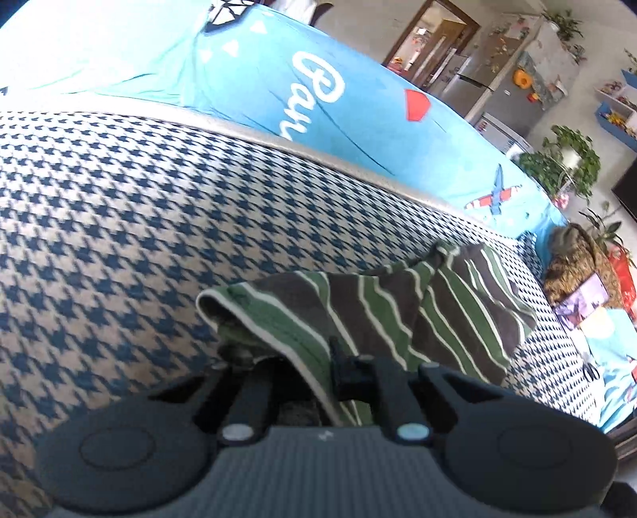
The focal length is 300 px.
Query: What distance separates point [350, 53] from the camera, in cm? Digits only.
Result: 35.6
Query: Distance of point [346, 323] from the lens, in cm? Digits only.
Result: 24.0
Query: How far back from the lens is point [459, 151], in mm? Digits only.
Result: 508
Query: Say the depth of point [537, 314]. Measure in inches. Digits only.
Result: 19.4
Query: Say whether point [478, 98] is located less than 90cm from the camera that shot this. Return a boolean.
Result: false
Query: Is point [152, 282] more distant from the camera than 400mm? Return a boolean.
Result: false
